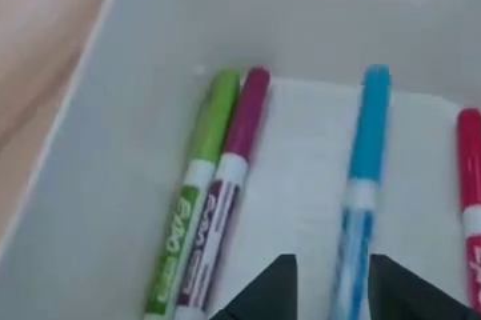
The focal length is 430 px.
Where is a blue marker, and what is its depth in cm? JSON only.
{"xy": [359, 211], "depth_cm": 16.1}
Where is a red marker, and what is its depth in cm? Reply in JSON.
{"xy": [477, 211], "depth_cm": 15.8}
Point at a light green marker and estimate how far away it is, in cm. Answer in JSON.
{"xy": [187, 216], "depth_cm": 15.9}
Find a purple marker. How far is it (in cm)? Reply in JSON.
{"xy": [223, 190], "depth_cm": 16.2}
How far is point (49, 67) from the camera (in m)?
0.205
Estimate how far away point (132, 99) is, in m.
0.139
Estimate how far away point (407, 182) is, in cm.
17.5
